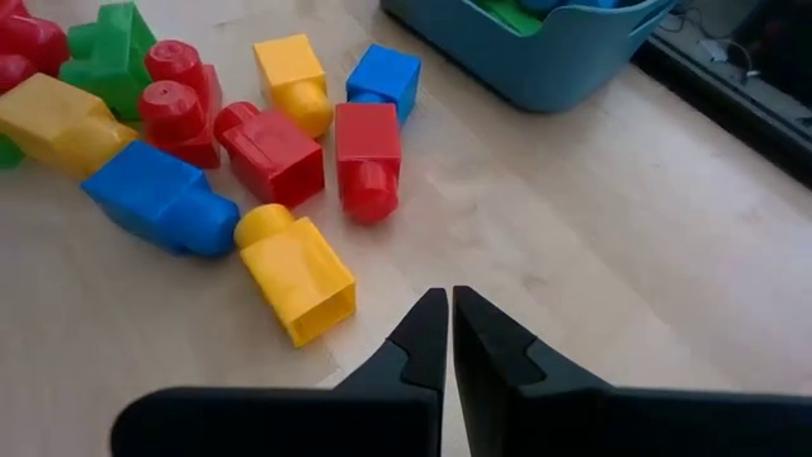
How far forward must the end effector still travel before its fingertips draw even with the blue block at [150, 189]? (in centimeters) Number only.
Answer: 7.2
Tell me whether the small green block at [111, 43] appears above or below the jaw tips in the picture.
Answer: above
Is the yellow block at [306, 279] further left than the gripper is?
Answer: yes
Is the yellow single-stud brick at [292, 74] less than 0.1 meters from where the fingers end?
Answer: no
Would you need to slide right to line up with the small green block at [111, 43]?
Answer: no
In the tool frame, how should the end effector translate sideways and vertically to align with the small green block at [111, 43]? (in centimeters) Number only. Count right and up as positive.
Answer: -17.0, 7.3
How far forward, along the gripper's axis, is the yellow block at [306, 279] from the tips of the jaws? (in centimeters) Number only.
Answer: 4.7
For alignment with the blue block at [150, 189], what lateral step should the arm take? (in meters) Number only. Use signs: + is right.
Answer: -0.120
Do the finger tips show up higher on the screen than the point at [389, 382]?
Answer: yes
